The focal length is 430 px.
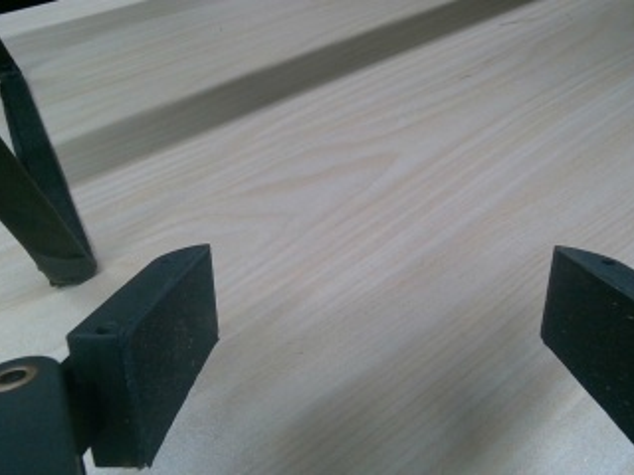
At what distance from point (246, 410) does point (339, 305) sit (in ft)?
0.172

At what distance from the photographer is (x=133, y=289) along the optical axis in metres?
0.078

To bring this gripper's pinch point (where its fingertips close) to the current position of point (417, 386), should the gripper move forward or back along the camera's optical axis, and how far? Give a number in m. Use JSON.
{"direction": "forward", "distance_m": 0.035}

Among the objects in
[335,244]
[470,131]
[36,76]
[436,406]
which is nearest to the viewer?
[436,406]

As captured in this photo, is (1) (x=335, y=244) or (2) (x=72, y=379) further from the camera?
(1) (x=335, y=244)

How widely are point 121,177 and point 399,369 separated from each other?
0.178 meters

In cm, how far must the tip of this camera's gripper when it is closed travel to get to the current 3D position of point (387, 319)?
6.1

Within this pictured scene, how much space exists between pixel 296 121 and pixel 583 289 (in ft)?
0.690

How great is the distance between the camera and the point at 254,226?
0.206 m

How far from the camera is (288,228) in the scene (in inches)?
8.04

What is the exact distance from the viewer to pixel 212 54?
1.099ft

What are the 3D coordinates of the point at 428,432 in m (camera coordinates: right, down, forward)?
(0.037, 0.064, 0.138)

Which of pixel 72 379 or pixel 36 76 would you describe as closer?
pixel 72 379

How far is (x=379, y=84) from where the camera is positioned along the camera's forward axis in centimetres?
28.9

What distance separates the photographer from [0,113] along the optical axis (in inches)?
11.19

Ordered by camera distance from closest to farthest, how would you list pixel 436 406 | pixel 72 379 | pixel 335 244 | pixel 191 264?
pixel 72 379
pixel 191 264
pixel 436 406
pixel 335 244

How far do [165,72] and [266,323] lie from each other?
9.14 inches

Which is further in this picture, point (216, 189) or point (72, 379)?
point (216, 189)

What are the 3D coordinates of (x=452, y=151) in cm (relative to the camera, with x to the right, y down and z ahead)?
(7.6, -4.8, 23.6)

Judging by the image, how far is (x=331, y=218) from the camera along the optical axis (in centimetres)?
20.6

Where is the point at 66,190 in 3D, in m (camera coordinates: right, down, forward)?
(-0.127, -0.024, 0.226)

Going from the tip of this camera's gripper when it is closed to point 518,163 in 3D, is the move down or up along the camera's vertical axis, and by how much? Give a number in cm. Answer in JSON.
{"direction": "up", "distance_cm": 4.8}

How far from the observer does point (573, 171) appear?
0.218m

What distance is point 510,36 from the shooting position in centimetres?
32.9

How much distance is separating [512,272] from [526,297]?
13mm

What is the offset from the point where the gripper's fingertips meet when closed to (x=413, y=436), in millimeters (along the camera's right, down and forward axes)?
(15, 57, 25)

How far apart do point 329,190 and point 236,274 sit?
65 mm
